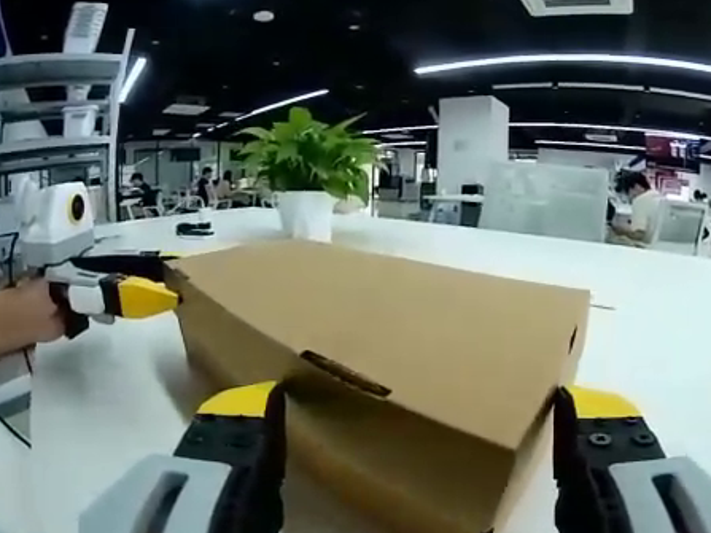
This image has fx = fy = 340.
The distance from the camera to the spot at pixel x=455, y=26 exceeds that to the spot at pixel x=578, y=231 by 1.84m.
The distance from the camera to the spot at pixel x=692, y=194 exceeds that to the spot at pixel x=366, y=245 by 1.14m.
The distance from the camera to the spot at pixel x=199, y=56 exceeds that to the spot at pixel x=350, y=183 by 2.62m.
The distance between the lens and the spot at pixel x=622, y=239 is 2.00m.
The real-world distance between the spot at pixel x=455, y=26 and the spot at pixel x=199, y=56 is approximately 3.22m.
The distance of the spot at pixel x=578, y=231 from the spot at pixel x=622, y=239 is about 1.75m.
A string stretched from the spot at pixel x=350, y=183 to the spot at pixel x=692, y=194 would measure 3.46m.
